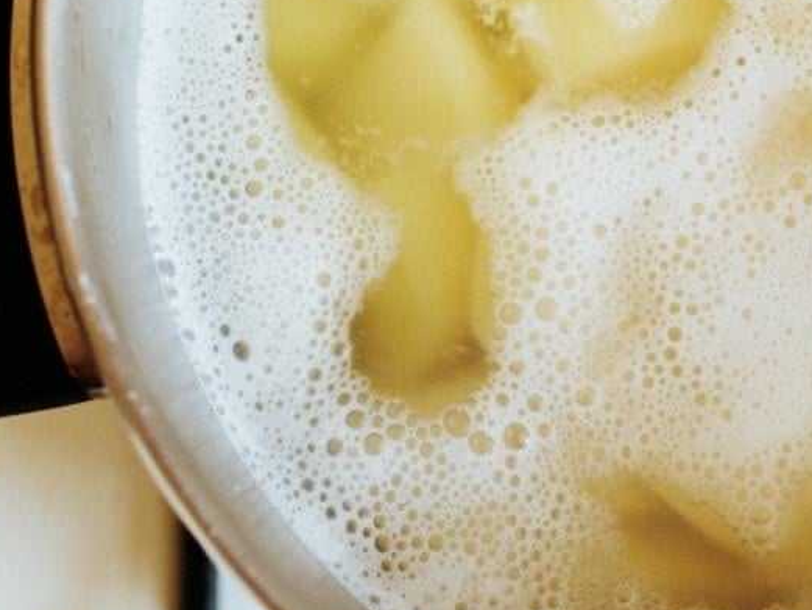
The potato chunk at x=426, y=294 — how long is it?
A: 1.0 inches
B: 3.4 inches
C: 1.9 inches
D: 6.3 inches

C

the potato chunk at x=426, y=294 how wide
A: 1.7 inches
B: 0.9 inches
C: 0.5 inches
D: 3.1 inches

B

